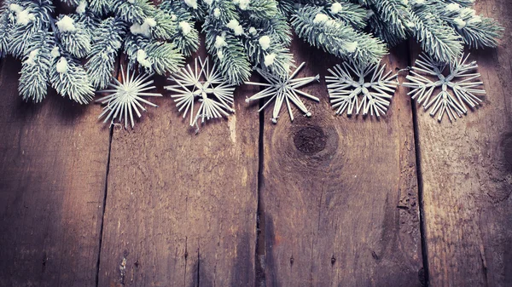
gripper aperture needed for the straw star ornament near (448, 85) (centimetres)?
6.0 cm
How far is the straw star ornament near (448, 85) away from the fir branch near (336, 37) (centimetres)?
9.9 cm
